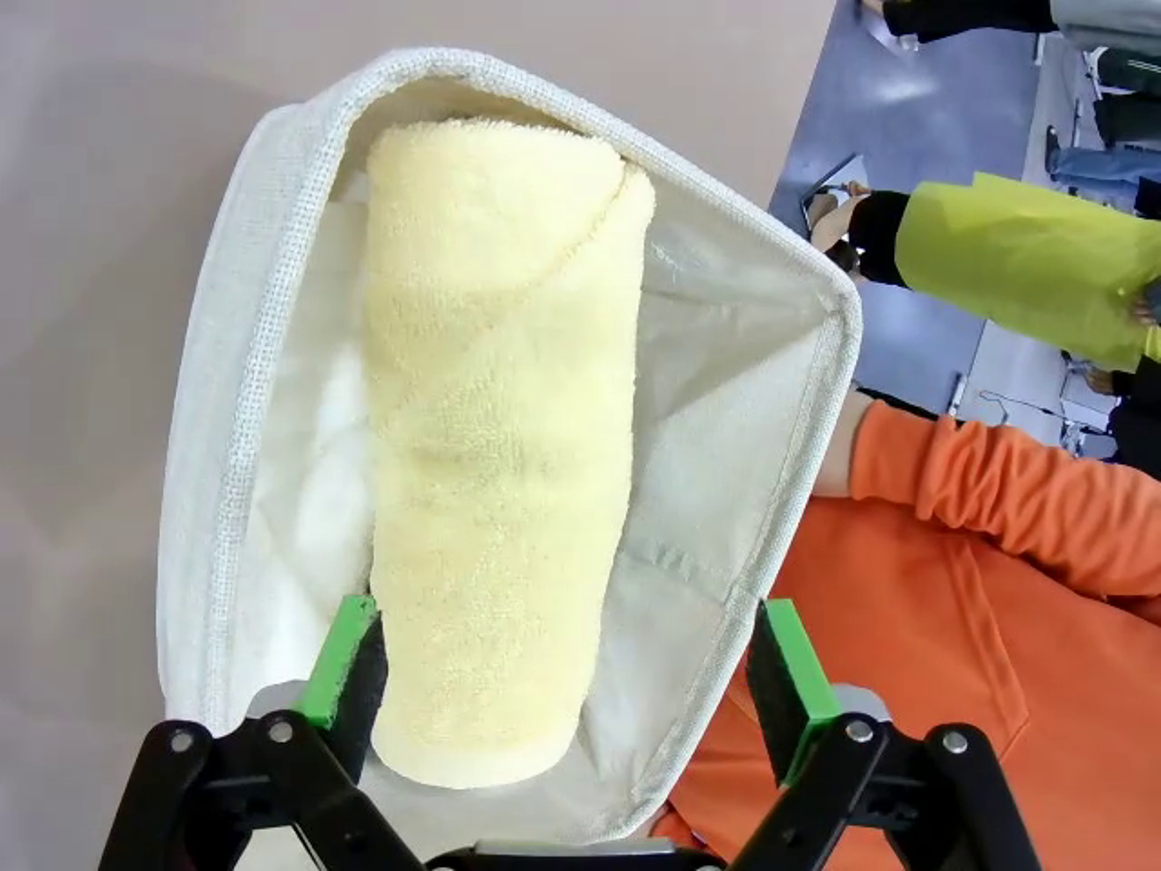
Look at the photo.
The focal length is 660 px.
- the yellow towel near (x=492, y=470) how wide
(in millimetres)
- 76 mm wide.
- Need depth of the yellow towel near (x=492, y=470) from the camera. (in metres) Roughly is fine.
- 0.17 m or so.
